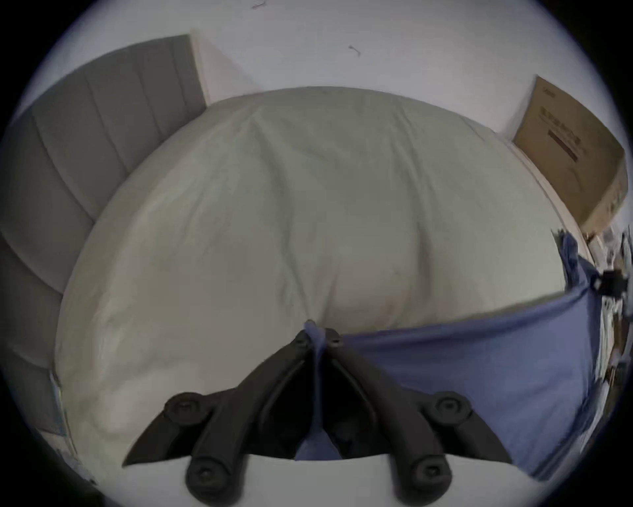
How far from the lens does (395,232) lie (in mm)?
148

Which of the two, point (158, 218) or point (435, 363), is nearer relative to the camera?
point (435, 363)

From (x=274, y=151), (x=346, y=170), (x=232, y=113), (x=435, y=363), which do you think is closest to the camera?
(x=435, y=363)

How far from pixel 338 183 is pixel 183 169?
9.26 inches

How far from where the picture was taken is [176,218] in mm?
163

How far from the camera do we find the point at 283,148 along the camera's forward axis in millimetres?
224

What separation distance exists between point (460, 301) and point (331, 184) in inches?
6.18

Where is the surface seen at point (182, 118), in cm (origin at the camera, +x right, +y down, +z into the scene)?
(-43.2, -44.0, 39.4)

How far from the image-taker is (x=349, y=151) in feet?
0.714

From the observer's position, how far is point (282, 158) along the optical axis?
20.9 centimetres

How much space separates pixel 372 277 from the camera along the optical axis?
0.127 m

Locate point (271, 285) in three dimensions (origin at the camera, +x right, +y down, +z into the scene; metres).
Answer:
(-0.031, 0.021, 0.125)

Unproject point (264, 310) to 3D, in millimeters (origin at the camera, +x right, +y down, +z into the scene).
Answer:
(-34, 37, 116)

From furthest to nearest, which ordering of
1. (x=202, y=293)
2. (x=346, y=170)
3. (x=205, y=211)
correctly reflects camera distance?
(x=346, y=170) > (x=205, y=211) > (x=202, y=293)

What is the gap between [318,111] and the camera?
0.317m

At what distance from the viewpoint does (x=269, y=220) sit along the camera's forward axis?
15.5cm

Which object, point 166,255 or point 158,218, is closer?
point 166,255

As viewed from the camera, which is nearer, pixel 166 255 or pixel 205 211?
pixel 166 255

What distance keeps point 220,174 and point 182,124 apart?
48.8 cm

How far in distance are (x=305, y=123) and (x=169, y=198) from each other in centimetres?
24.6

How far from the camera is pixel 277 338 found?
0.107 meters

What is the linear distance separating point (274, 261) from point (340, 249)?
5.0 centimetres

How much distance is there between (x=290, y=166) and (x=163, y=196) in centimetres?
17.7
